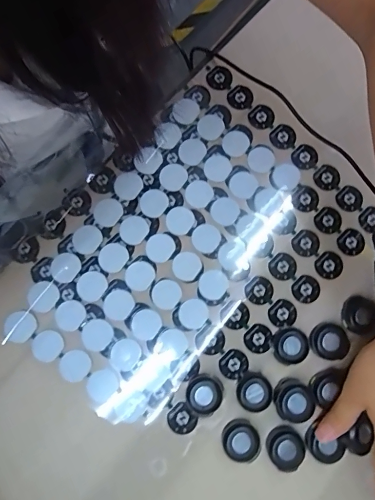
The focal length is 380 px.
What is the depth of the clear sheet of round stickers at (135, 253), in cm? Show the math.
Opposite edges: (290, 125), (94, 411)
Physical size ≈ 29.6 cm
Size in the image = √((290 − 94)² + (411 − 125)²) = 347 px
Distance from the camera = focal length × physical size / size in the image = 380 × 29.6 / 347 = 32.4 cm
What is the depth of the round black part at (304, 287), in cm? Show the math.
Opposite edges: (291, 289), (320, 289)
Physical size ≈ 2.5 cm
Size in the image = 320 − 291 = 29 px
Distance from the camera = focal length × physical size / size in the image = 380 × 2.5 / 29 = 32.8 cm
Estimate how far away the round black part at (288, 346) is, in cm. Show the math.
Opposite edges: (290, 327), (290, 364)
Physical size ≈ 3.0 cm
Size in the image = 364 − 327 = 37 px
Distance from the camera = focal length × physical size / size in the image = 380 × 3.0 / 37 = 30.8 cm
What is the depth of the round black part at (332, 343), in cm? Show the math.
Opposite edges: (309, 341), (349, 341)
Physical size ≈ 3.3 cm
Size in the image = 349 − 309 = 40 px
Distance from the camera = focal length × physical size / size in the image = 380 × 3.3 / 40 = 31.4 cm
